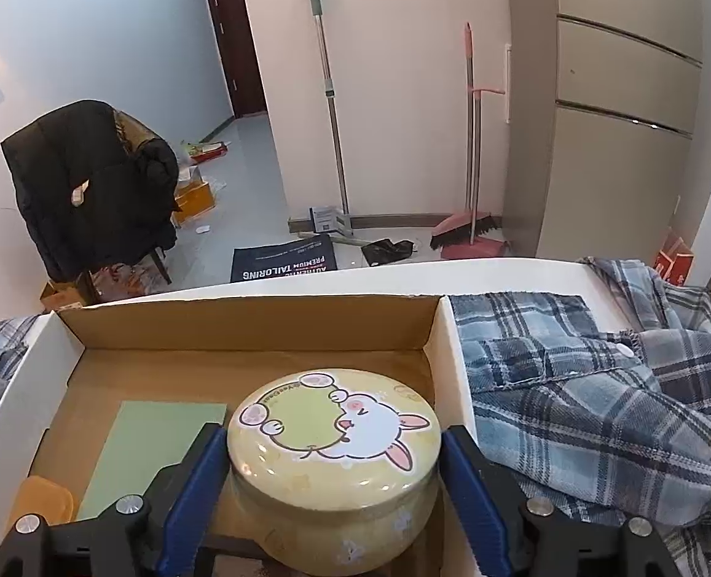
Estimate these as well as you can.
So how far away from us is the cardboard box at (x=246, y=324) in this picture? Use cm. I'd say 18.8 cm.
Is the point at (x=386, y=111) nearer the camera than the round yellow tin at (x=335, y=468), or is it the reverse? It looks like the round yellow tin at (x=335, y=468) is nearer.
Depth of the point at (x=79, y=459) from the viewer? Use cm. It's 15.2 cm away.
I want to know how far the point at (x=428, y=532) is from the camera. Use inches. 5.0 in or so.
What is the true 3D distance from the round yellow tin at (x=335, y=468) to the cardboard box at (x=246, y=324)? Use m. Roughly 0.111 m.
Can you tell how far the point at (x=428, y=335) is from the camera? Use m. I'd say 0.187 m.
